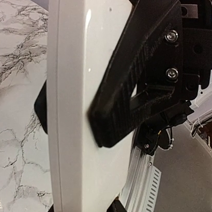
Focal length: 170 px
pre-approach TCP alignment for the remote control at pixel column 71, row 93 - Left 5 millimetres / up 73 millimetres
